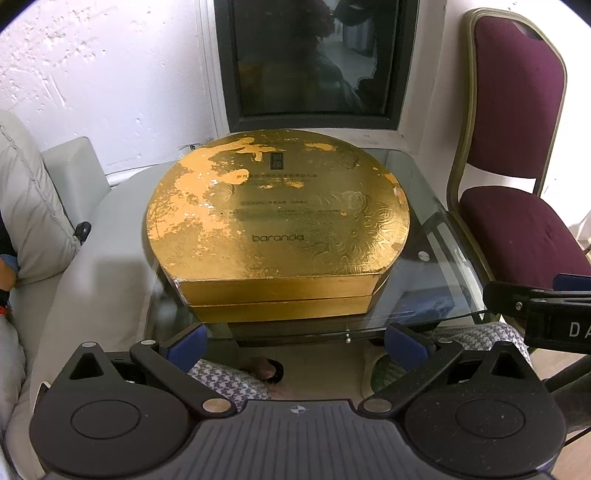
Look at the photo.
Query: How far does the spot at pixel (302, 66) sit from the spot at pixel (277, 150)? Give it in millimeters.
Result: 346 mm
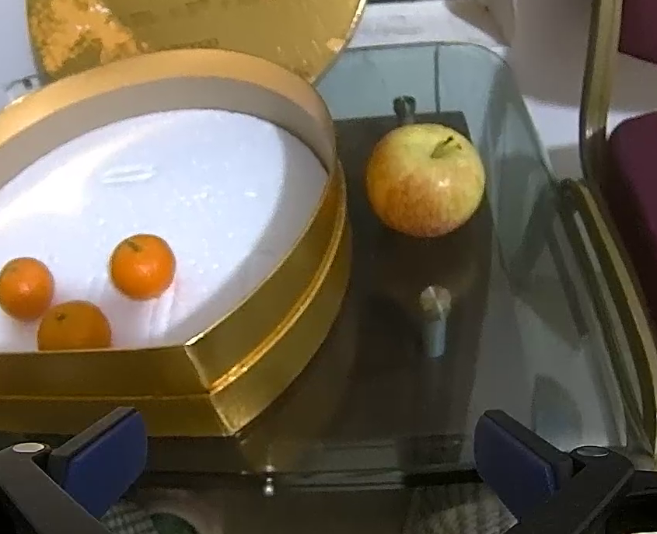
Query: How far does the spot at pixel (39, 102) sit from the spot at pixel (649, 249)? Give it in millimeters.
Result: 536 mm
